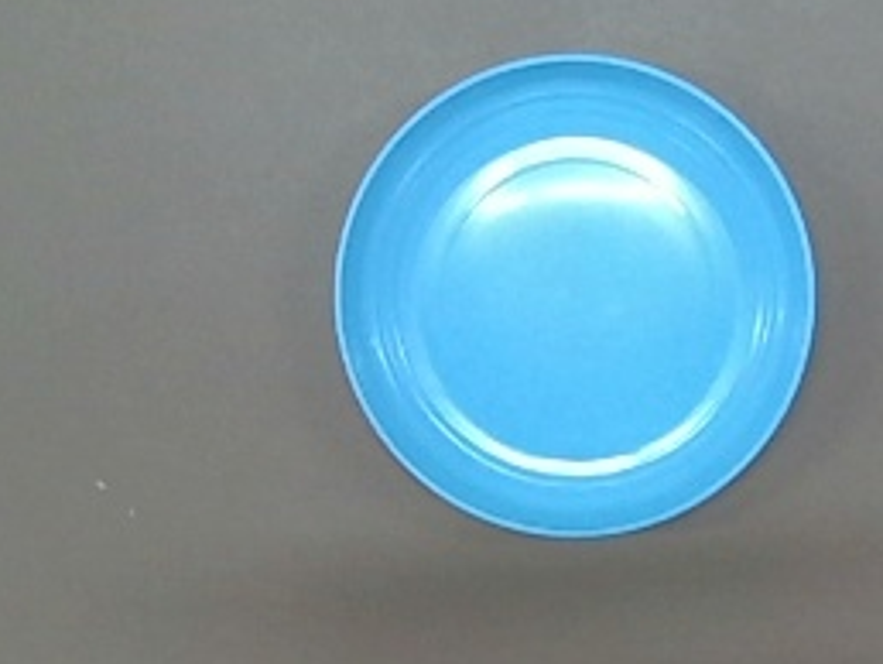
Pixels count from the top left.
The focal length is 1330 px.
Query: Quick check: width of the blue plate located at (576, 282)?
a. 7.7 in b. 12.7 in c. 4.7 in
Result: a
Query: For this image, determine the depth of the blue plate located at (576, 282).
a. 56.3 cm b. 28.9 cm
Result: a
